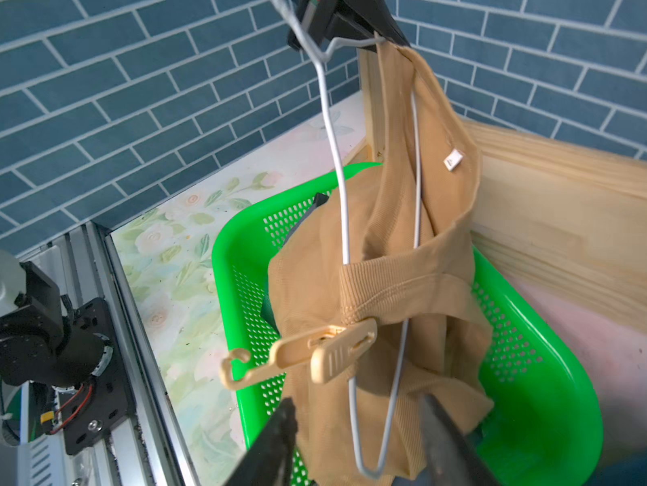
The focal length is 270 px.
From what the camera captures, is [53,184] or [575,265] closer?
[575,265]

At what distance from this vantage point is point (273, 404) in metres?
0.255

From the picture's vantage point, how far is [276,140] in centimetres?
66.0

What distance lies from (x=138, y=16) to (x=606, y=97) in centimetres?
75.0

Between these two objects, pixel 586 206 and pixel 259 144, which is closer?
pixel 586 206

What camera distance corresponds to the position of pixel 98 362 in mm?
380

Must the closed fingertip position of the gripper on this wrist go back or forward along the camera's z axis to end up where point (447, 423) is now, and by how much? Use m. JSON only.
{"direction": "back", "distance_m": 0.020}

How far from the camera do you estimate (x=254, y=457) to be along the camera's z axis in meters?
0.068

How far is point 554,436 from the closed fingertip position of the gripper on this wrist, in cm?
22.0

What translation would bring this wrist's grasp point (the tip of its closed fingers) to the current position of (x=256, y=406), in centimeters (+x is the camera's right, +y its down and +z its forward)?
(-6.6, 7.6, 14.2)

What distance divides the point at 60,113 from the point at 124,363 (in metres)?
0.389

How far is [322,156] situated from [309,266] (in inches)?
13.98

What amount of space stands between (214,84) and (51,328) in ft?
1.568

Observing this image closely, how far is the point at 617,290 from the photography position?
26.6 cm

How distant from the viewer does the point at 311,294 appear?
27.2 centimetres

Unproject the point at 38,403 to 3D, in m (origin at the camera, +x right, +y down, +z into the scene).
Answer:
(-0.363, 0.192, 0.384)

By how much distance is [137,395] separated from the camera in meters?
0.365

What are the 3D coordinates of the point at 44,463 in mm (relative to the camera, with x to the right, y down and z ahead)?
(-316, 235, 339)

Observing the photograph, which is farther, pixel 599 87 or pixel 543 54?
pixel 543 54

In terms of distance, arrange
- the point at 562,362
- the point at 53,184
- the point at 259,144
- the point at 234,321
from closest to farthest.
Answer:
1. the point at 562,362
2. the point at 234,321
3. the point at 53,184
4. the point at 259,144

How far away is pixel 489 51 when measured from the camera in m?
0.494

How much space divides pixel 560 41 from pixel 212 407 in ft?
2.301

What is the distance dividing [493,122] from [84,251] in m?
0.838

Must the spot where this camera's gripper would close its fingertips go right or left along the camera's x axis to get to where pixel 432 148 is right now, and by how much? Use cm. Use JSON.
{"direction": "right", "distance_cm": 8.4}

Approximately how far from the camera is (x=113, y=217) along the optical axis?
2.027ft

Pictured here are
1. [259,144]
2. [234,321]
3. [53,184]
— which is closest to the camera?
[234,321]

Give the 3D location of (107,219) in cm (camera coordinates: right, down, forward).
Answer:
(-43.9, -4.3, 61.3)
